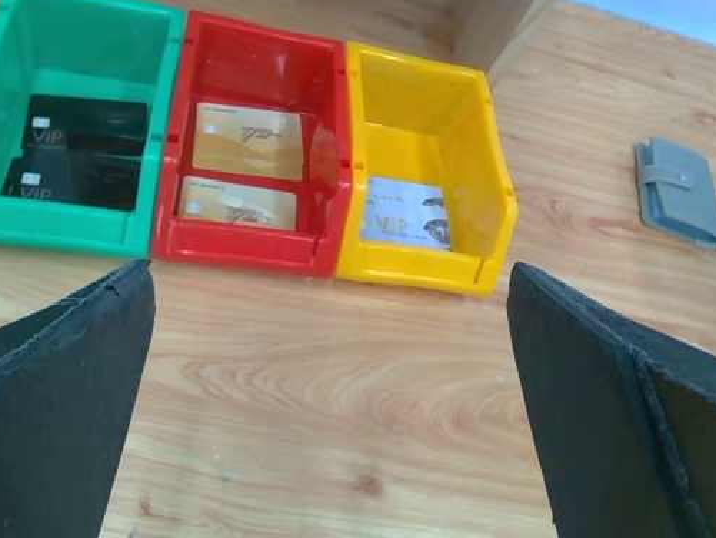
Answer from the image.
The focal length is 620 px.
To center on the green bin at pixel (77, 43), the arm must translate left.
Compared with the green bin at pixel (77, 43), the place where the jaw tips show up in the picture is lower.
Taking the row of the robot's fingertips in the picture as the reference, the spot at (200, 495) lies below it.
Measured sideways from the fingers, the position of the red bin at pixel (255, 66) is 6.3 centimetres to the left.
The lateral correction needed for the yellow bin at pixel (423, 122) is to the right.
